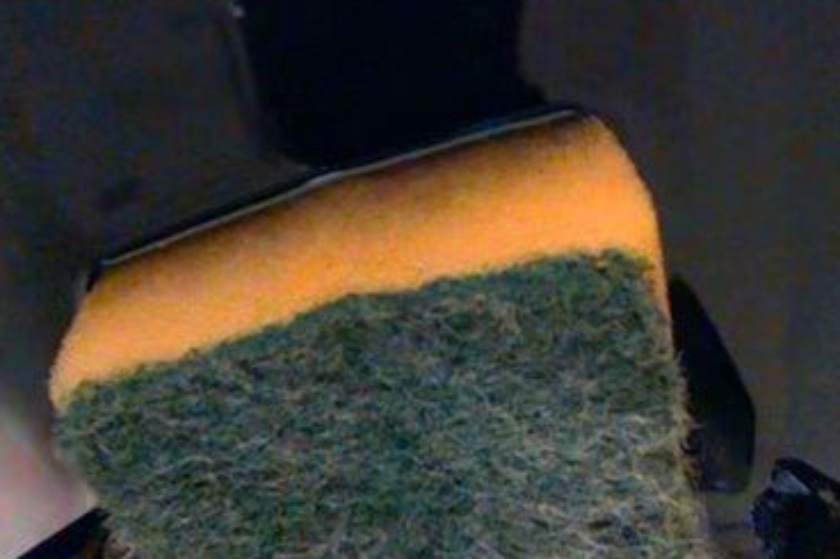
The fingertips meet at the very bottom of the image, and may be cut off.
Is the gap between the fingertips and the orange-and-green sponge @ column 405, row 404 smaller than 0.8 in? no
